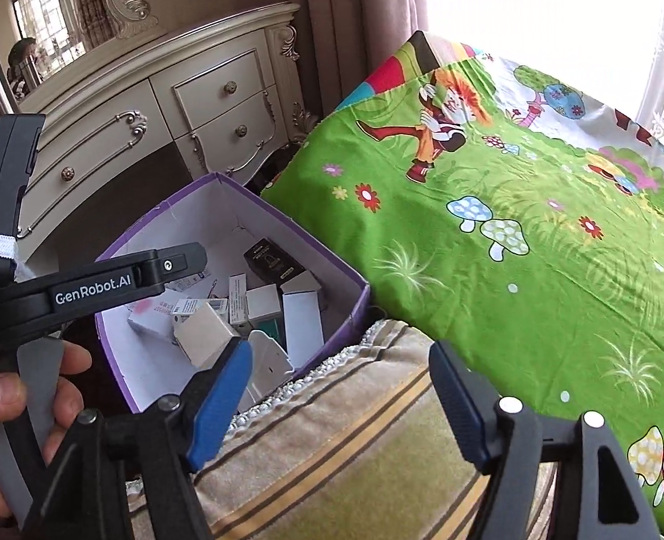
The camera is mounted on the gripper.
the point at (277,353) range from camera (metres):
0.289
closer: the point at (292,455) or the green cartoon sheet at (538,248):
point at (292,455)
nearest pick (the point at (268,19), the point at (381,517)):
point at (381,517)
the striped cushion at (337,475) depth (from camera) (metres):
0.118
distance from camera to the point at (141,187) (metres):
0.543
the point at (540,353) depth (metres):
0.212
depth of the point at (269,114) (metres):
0.670
